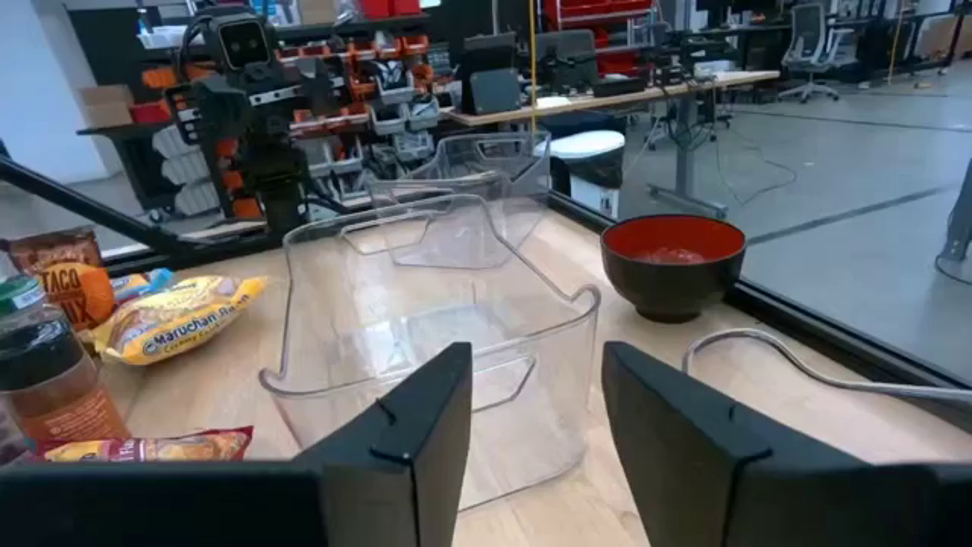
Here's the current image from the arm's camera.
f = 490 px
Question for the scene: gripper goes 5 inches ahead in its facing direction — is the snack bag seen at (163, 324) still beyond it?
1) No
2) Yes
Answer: 2
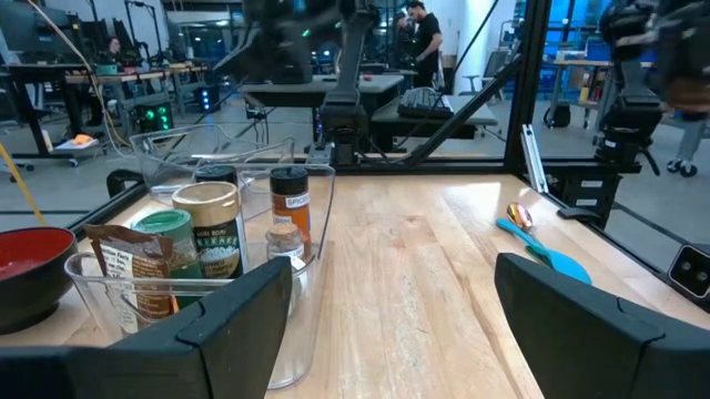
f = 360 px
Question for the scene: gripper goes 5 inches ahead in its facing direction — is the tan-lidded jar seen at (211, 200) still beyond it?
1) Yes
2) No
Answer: 1
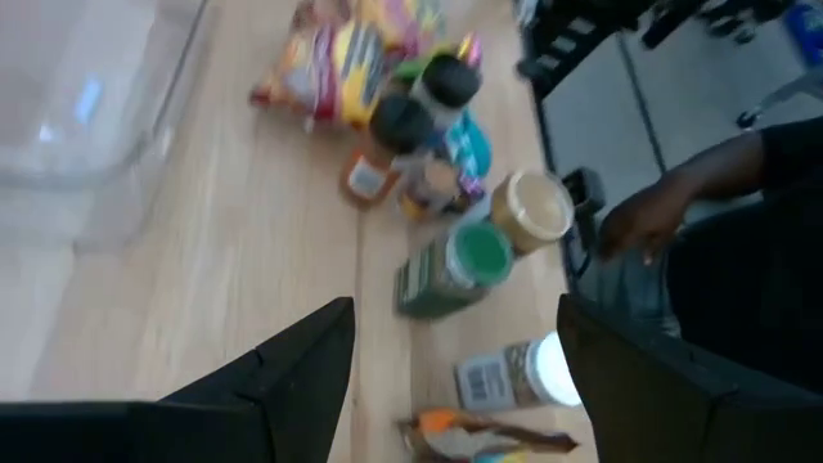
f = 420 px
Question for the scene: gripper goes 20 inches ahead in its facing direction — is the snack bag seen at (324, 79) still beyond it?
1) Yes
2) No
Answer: 2
